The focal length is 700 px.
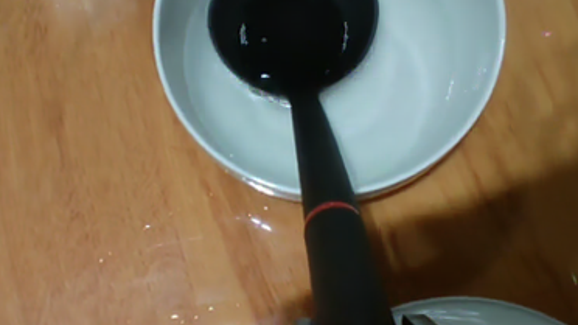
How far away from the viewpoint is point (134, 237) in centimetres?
41.7

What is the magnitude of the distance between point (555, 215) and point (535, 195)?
1.6 centimetres

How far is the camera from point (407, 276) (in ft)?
1.365

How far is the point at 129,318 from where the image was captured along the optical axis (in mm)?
406

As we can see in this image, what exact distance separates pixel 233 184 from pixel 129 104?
0.274ft

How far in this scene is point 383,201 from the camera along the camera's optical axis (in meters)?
0.426

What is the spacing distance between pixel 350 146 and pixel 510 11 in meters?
0.141

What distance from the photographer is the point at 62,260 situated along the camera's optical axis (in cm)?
41.3

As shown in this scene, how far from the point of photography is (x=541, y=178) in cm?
43.2

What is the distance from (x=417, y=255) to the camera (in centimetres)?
41.9

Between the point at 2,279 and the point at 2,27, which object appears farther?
the point at 2,27

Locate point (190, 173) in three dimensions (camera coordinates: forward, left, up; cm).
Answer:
(42.7, 6.0, -0.7)

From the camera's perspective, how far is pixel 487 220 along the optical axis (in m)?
0.425

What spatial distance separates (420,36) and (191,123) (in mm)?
152

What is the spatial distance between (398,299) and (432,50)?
0.146 metres

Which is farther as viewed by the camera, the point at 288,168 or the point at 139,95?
the point at 139,95

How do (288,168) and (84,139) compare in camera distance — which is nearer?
(288,168)

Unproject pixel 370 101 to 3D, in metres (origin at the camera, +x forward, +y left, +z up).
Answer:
(0.422, -0.048, 0.036)

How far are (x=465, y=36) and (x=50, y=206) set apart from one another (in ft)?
0.852

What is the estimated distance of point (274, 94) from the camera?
39.9cm

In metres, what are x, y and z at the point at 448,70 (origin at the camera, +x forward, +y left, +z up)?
(0.400, -0.088, 0.051)
